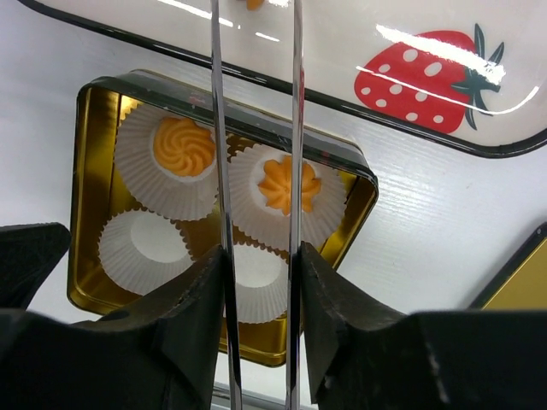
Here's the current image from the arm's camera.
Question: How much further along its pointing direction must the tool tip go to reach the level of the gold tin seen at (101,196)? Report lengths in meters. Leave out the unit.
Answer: 0.066

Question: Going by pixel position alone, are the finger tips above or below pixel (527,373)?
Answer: above

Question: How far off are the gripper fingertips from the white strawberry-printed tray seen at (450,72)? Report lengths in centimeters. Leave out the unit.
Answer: 15.7

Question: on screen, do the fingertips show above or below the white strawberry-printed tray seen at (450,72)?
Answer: below

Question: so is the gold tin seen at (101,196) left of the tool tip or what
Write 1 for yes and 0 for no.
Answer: 1

